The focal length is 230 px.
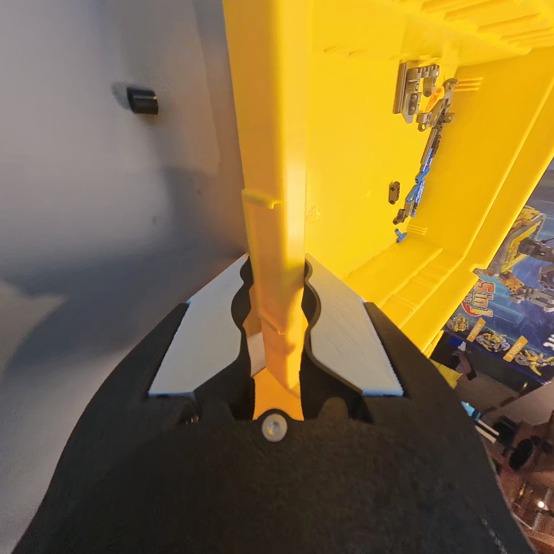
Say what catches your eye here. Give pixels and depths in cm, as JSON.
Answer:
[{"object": "yellow bin", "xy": [269, 150], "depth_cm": 8.8}]

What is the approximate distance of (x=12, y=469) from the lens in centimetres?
11.4

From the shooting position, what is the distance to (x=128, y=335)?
126mm

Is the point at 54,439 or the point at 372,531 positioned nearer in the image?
the point at 372,531

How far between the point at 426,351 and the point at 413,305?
0.053m

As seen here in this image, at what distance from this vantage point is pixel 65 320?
4.04 inches

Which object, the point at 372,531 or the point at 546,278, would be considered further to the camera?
the point at 546,278

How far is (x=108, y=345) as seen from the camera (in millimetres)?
121

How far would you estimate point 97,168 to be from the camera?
0.292ft

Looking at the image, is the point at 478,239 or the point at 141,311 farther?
the point at 478,239

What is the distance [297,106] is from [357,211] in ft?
0.517

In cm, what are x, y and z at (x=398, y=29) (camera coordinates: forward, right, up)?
(11.6, 6.1, 12.4)

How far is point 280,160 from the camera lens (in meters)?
0.087

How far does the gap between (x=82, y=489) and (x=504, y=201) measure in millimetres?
365

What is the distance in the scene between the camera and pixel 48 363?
0.347 feet

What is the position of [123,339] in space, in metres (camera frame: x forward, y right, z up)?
(0.125, -0.083, -0.034)

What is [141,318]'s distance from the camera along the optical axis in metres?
0.126

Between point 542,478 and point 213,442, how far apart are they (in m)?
6.872
